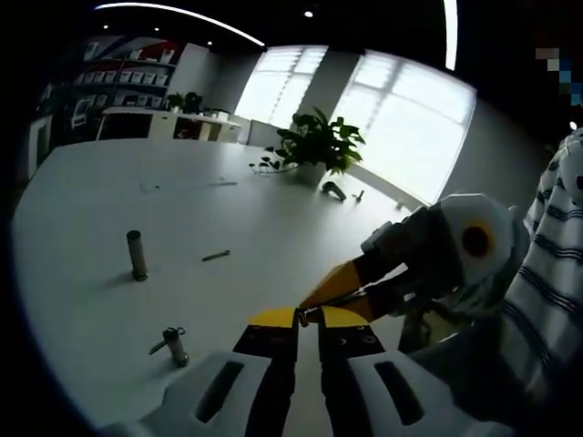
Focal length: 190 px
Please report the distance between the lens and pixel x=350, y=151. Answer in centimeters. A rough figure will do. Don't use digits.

eighty centimetres

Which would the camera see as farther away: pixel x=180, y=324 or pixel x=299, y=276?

pixel x=299, y=276

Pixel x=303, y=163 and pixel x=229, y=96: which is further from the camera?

pixel x=229, y=96

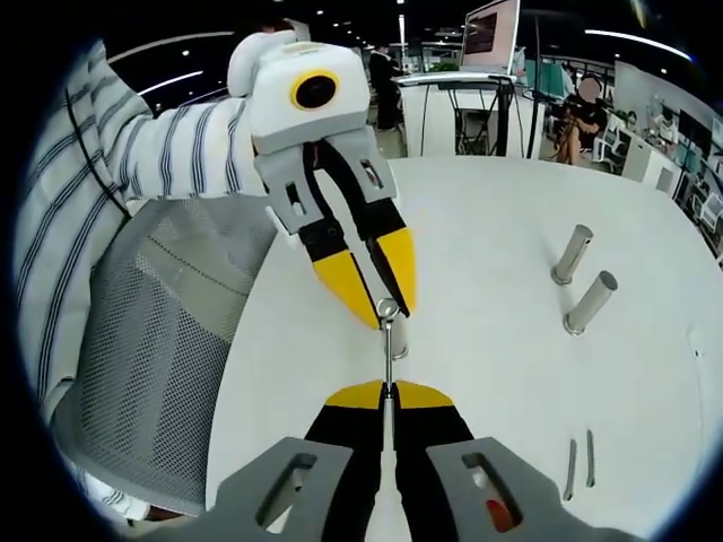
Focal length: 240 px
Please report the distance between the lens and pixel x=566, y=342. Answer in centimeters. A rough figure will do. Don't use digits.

fifteen centimetres

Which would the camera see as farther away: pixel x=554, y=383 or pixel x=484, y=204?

pixel x=484, y=204

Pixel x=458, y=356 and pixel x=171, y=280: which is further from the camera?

pixel x=171, y=280

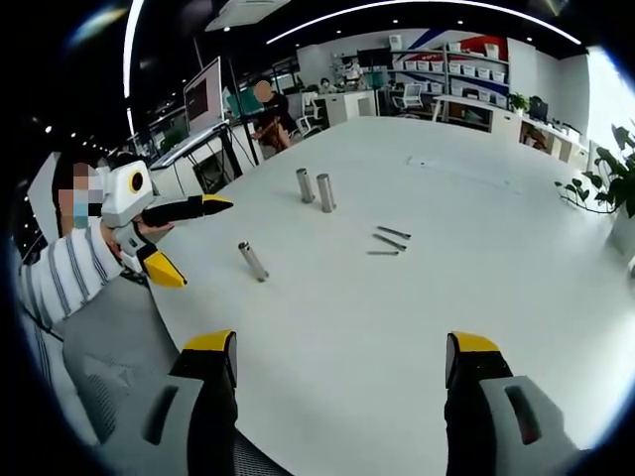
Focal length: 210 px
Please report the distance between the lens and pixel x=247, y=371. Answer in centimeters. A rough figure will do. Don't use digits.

eighteen centimetres

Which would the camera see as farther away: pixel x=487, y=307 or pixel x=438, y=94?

pixel x=438, y=94

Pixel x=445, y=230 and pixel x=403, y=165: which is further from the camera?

pixel x=403, y=165

